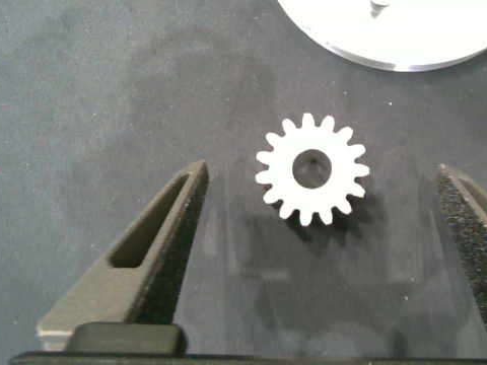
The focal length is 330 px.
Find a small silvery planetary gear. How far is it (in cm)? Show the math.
Position in the image: (308, 145)
Edges: (269, 168), (369, 172)
Apparent span = √((369 - 269)² + (172 - 168)²) = 100 px
Actual span ≈ 3.7 cm
Distance = focal length · actual span / apparent span = 330 · 3.7 / 100 = 12.2 cm
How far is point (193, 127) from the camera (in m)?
0.150
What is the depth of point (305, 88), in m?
0.152
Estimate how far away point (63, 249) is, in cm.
14.5
